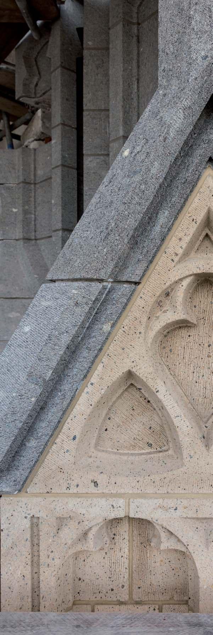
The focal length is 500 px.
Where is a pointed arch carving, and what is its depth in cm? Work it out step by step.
Pixel: (130, 430)
Edges: (98, 402), (173, 467)
Size in the image = √((173 − 98)² + (467 − 402)²) = 99 px
Actual size ≈ 33.0 cm
Distance = focal length × actual size ÷ size in the image = 500 × 33.0 ÷ 99 = 166.7 cm
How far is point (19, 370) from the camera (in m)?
1.641
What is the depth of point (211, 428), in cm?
168.5
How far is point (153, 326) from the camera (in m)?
1.639
